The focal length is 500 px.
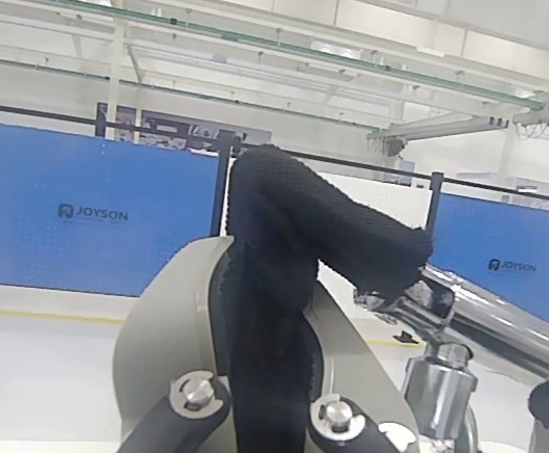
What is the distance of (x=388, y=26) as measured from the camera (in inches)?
232.60

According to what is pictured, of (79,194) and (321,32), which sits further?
(321,32)

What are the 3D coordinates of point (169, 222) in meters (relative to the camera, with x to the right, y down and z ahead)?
(-0.644, -0.020, 3.088)

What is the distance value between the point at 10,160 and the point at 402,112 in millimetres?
4556

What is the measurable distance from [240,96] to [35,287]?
3.898 meters

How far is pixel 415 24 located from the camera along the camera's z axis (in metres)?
5.886

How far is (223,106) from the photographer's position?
20.482 feet

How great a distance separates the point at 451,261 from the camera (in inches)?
124.91

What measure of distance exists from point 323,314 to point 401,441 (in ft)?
0.119

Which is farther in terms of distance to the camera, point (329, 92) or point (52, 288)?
point (329, 92)

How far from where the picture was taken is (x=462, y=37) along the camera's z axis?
19.338ft

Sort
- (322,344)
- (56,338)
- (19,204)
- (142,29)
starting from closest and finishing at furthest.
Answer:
(322,344) → (56,338) → (19,204) → (142,29)

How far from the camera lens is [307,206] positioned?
0.111 meters

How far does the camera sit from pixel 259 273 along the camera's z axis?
0.117 meters

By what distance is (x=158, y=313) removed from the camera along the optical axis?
111 mm

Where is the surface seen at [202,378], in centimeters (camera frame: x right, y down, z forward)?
(-1.4, 2.9, 9.2)

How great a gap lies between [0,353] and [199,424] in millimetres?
2561
